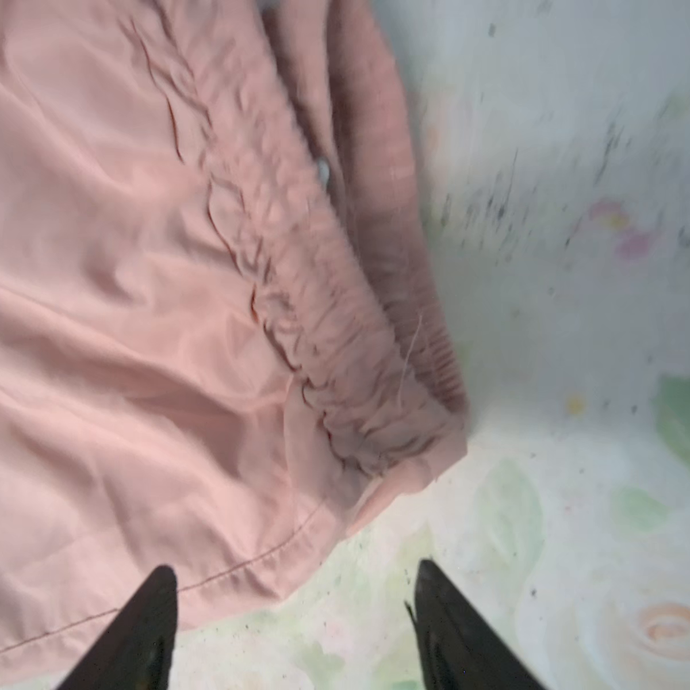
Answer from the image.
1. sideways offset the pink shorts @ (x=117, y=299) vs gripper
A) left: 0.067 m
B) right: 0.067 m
A
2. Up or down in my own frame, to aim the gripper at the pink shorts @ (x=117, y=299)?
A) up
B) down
A
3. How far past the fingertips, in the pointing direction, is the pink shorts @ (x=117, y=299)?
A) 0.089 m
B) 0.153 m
A
